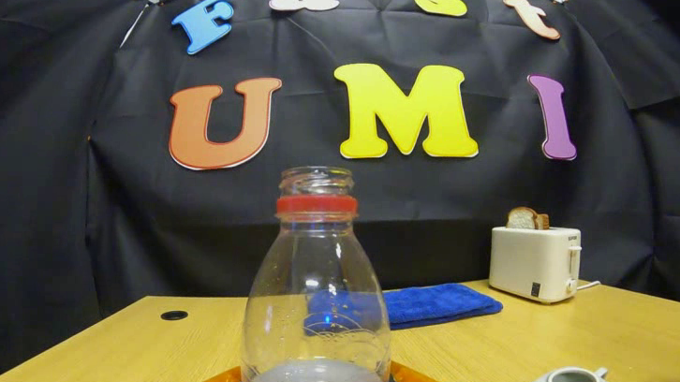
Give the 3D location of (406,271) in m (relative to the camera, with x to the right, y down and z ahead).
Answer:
(0.157, 0.204, 0.646)

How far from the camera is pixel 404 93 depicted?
2.288ft

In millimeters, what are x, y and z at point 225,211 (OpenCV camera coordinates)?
(-252, 44, 618)

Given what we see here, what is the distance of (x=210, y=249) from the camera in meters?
0.613

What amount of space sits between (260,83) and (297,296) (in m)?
0.732

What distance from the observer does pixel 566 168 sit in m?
0.666

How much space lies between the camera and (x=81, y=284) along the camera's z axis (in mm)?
469

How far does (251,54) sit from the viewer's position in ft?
2.381

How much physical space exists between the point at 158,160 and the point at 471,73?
0.860m

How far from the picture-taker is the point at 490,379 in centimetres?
22.4

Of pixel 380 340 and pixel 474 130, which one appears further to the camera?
pixel 474 130

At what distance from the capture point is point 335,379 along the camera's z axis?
7.7cm

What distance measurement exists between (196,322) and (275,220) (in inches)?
11.68

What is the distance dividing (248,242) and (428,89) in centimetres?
60.8

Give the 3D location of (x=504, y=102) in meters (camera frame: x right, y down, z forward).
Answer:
(0.454, -0.300, 0.708)

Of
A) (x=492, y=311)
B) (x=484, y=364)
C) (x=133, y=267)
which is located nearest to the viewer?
(x=484, y=364)

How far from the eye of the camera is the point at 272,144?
66.2cm

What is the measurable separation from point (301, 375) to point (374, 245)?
0.568 metres

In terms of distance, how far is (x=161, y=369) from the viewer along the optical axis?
237 millimetres

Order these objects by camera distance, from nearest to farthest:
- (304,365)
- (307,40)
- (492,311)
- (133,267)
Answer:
(304,365) → (492,311) → (133,267) → (307,40)

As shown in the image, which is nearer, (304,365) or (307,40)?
(304,365)

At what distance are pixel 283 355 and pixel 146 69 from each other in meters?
0.940
